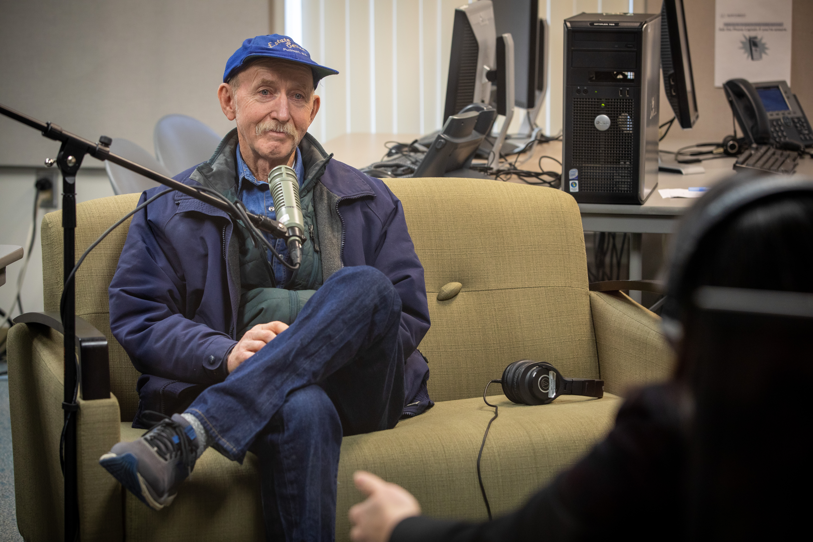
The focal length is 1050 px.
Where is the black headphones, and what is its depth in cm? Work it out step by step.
Position in the image: (544, 383)
Edge pixels: (502, 379), (603, 389)
Apparent size = √((603 − 502)² + (389 − 379)²) = 101 px
Real size ≈ 18.5 cm
Distance = focal length × real size / apparent size = 1050 × 18.5 / 101 = 192.3 cm
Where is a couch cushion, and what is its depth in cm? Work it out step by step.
Position in the image: (453, 247)
Edge pixels: (46, 275), (587, 288)
Apparent size = √((587 − 46)² + (288 − 275)²) = 541 px
Real size ≈ 108.3 cm
Distance = focal length × real size / apparent size = 1050 × 108.3 / 541 = 210.2 cm
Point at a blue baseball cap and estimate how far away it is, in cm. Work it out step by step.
Position in the image: (274, 52)
Edge pixels: (234, 52), (337, 71)
Apparent size = √((337 − 234)² + (71 − 52)²) = 105 px
Real size ≈ 19.2 cm
Distance = focal length × real size / apparent size = 1050 × 19.2 / 105 = 192.0 cm
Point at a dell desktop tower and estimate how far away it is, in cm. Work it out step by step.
Position in the image: (611, 107)
Edge pixels: (607, 201), (614, 15)
Apparent size = √((614 − 607)² + (201 − 15)²) = 186 px
Real size ≈ 41.9 cm
Distance = focal length × real size / apparent size = 1050 × 41.9 / 186 = 236.5 cm
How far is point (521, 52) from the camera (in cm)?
311.7
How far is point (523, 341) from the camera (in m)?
2.07
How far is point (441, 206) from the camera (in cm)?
211.7
